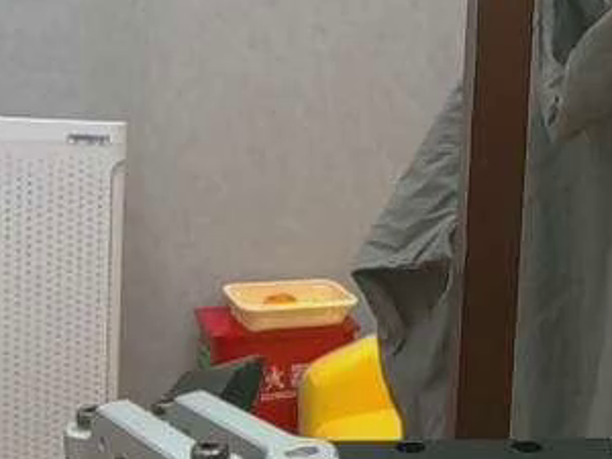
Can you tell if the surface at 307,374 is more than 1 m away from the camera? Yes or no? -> Yes.
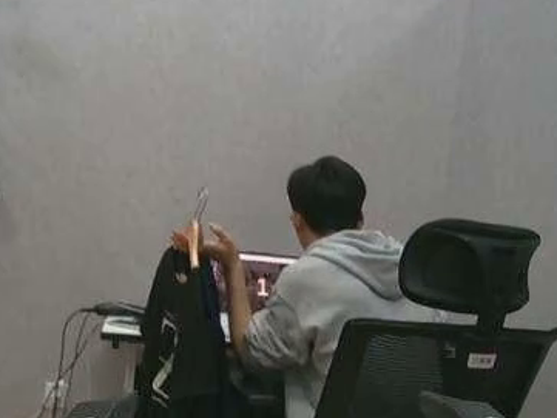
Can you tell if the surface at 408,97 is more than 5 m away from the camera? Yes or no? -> No.
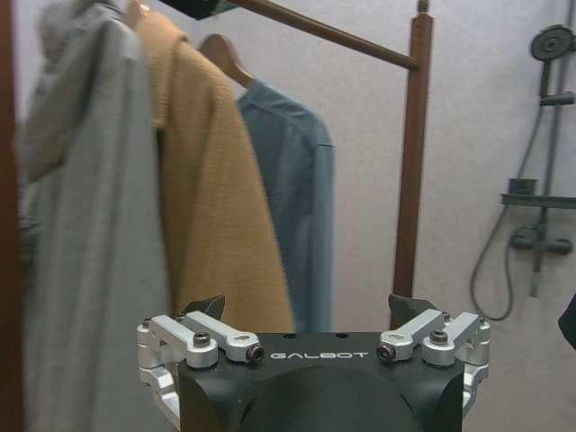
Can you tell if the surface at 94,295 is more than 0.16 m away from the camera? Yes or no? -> Yes.
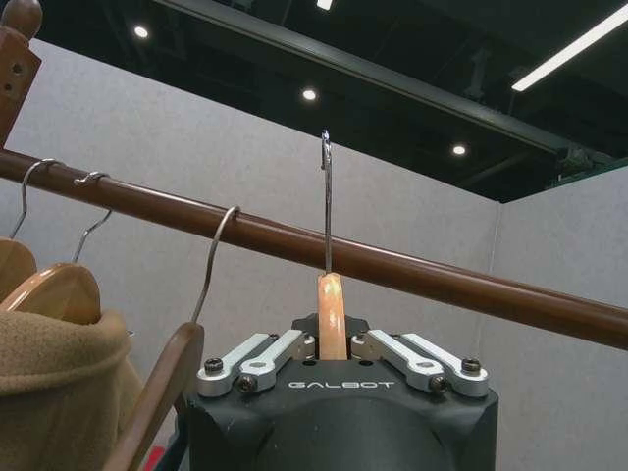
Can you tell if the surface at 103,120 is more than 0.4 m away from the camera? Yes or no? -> Yes.
